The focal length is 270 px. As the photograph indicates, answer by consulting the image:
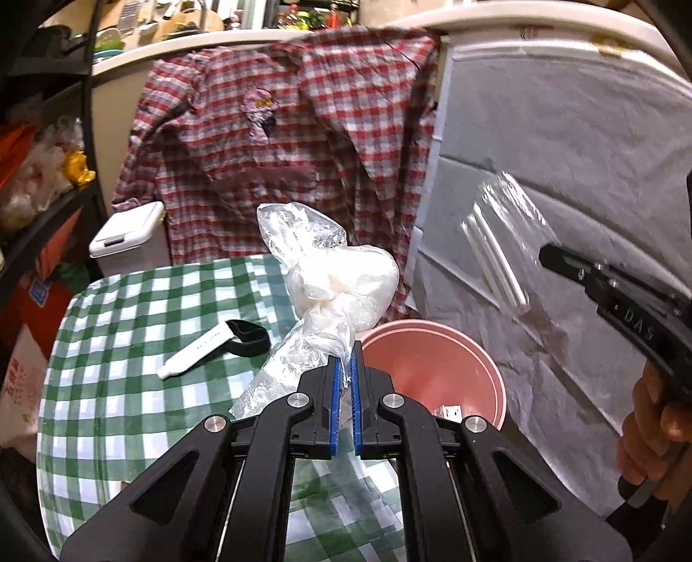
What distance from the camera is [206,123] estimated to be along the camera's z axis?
0.530 m

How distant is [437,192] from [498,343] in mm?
289

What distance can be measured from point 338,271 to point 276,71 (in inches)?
24.01

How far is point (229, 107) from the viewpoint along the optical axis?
52.5 cm

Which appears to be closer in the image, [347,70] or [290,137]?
[347,70]

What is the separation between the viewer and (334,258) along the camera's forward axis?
0.477 feet

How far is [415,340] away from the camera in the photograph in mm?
447

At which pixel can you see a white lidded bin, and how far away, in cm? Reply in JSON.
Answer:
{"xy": [130, 238], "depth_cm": 45.8}

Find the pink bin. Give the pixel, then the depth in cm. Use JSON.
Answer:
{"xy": [437, 368], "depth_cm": 46.0}

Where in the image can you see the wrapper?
(498, 255)

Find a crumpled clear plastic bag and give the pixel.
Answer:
(333, 281)

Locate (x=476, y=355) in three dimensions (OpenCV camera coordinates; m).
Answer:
(0.217, 0.123, 0.396)

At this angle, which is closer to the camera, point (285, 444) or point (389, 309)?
point (285, 444)

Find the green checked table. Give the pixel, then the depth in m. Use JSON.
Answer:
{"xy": [130, 329], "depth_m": 0.303}

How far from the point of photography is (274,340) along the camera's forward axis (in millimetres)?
334

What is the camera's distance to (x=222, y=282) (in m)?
0.415

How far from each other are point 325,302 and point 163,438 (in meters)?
0.255

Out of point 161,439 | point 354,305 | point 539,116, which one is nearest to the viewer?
point 354,305

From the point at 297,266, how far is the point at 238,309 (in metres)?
0.271

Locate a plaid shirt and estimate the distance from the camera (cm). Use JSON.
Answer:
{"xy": [277, 143], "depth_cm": 57.3}

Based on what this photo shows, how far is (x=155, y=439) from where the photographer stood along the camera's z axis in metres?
0.195

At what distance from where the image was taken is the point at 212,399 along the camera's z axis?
25.5cm

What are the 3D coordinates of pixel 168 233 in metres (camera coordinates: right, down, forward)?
(-0.537, -0.145, 0.660)
